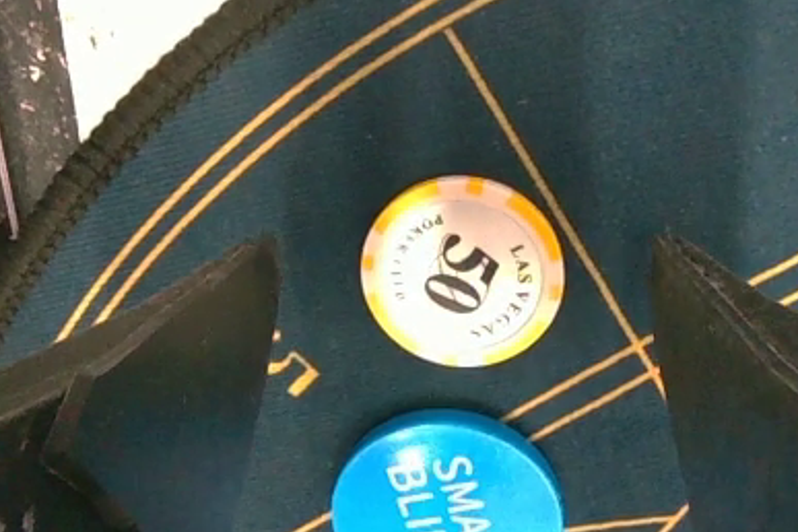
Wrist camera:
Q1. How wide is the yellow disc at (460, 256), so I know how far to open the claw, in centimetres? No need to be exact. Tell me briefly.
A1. The width of the yellow disc at (460, 256) is 4 centimetres.

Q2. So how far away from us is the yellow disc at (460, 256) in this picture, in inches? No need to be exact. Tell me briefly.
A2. In this image, the depth of the yellow disc at (460, 256) is roughly 6 inches.

